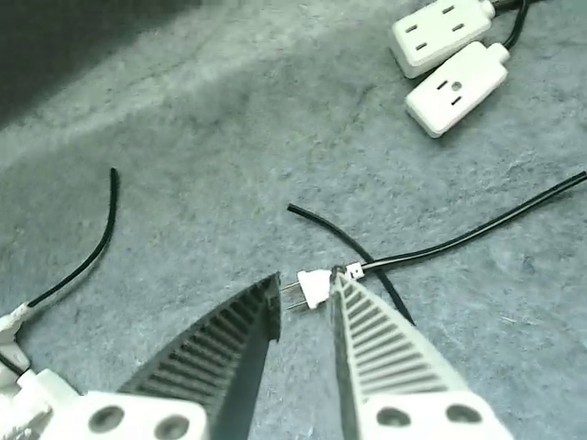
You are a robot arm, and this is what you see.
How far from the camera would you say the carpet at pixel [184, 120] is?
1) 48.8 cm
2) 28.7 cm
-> 2
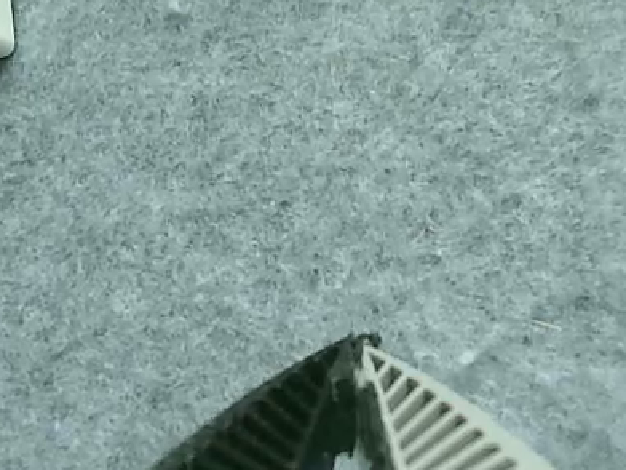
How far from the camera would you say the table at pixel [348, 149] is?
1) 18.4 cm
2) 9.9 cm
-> 1
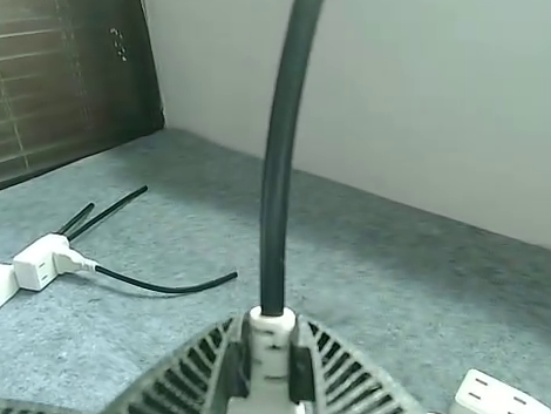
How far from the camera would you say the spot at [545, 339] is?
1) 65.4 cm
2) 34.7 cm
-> 2
